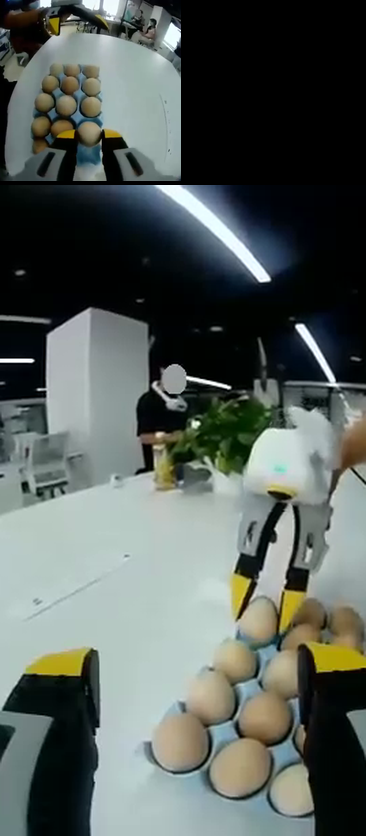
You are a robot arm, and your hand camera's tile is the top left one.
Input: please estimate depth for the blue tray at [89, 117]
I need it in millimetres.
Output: It's 137 mm away.
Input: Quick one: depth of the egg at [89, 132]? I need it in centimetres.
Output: It's roughly 9.2 cm from the lens.
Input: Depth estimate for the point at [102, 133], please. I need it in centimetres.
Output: I'd say 9.7 cm.
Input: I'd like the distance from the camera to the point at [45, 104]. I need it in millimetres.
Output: It's 130 mm away.
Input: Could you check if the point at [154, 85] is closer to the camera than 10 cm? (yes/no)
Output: no
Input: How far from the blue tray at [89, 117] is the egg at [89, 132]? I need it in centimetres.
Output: Around 4.6 cm.
